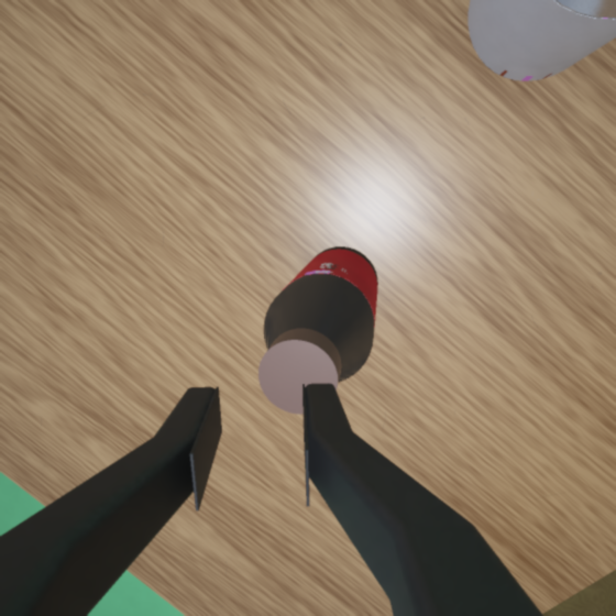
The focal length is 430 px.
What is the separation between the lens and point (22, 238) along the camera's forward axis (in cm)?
34.2

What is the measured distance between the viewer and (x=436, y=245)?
0.945ft

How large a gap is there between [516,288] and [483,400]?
86 millimetres

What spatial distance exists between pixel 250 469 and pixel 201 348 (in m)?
0.114

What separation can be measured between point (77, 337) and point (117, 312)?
0.151 ft

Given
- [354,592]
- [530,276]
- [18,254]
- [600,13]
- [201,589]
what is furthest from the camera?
[201,589]

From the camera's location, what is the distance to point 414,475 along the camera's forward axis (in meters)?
0.340

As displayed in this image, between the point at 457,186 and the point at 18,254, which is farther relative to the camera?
the point at 18,254

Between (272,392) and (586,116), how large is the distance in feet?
0.811

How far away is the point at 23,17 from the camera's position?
294mm

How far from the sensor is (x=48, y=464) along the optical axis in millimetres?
405

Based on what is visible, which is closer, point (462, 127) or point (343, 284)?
point (343, 284)

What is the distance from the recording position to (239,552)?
394 millimetres

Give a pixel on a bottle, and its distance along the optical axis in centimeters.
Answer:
(317,323), 17.3 centimeters

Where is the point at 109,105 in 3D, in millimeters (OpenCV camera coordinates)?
(-139, -142, 300)

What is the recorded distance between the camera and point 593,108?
0.251 meters

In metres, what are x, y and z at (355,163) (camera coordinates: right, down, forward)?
(0.032, -0.096, 0.282)

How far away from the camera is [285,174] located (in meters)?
0.292
